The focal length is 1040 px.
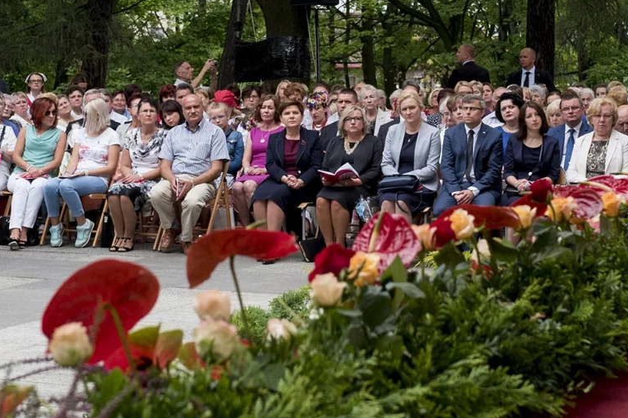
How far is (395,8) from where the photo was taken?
3171 cm

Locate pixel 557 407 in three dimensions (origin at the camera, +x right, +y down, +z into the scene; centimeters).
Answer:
(62, 51, 266)

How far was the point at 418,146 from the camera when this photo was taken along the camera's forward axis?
10886 mm

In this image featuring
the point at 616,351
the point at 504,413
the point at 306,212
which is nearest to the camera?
the point at 504,413

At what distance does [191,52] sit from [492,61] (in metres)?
8.90

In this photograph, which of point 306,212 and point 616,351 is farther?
point 306,212

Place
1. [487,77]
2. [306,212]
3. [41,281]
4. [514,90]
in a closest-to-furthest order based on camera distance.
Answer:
[41,281], [306,212], [514,90], [487,77]

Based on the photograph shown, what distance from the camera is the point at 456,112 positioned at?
1136 centimetres

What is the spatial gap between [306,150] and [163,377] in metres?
9.50

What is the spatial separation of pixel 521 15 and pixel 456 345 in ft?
81.4

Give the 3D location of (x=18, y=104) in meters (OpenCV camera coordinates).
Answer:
(-4.10, -1.45, 14.47)

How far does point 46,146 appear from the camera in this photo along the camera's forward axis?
12.7m

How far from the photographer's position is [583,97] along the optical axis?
14.5 metres

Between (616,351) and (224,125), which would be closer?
(616,351)

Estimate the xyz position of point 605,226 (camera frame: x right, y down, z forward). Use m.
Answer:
(1.11, 0.07, 3.96)

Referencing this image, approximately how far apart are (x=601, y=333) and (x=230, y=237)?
1.54 meters

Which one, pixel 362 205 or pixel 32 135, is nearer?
pixel 362 205

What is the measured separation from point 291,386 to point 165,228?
10.0m

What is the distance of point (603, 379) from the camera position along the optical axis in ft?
10.4

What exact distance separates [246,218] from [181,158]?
1.05 metres

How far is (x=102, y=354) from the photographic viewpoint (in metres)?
2.13

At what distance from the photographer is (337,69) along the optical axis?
34.9m

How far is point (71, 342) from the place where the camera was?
1783mm
